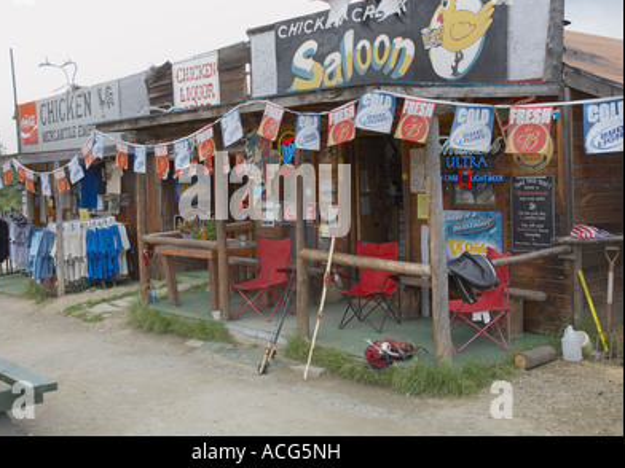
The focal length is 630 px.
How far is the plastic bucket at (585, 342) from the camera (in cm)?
590.0
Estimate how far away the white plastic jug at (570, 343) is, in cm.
578.1
